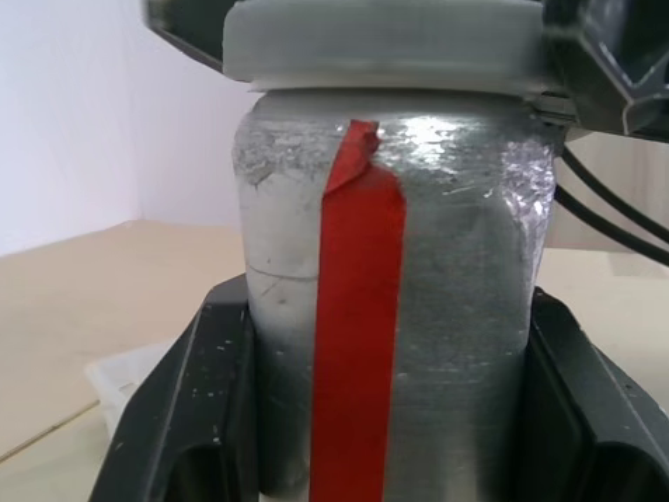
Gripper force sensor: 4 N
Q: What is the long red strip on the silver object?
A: It looks like a piece of red tape.
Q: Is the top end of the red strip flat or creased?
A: The top end of the red strip is creased and folded over.
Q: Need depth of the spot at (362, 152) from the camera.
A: around 63mm
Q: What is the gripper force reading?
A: 4 N
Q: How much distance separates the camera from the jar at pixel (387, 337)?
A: around 65mm
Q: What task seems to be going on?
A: A gripper seems to be grasping or handling a silver cylindrical object.
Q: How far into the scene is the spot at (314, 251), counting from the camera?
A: around 65mm
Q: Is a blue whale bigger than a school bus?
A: Yes, a fully grown blue whale is bigger than a school bus.
